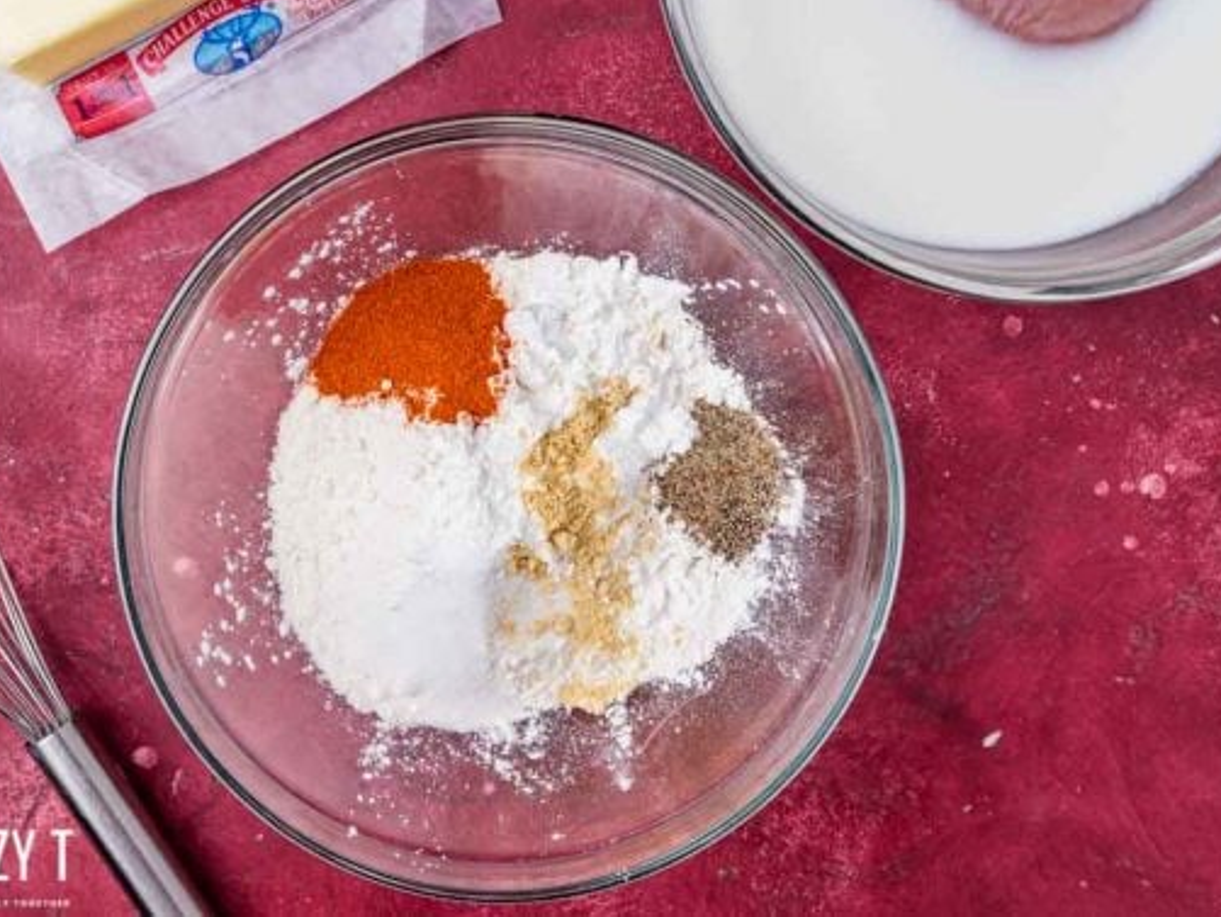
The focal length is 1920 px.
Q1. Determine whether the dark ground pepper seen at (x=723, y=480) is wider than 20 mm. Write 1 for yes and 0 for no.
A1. 1

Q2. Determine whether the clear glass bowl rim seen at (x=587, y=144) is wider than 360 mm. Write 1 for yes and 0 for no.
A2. 0

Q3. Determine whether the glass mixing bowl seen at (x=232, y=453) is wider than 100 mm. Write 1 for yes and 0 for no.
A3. 1

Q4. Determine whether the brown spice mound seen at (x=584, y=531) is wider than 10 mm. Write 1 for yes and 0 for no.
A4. 1

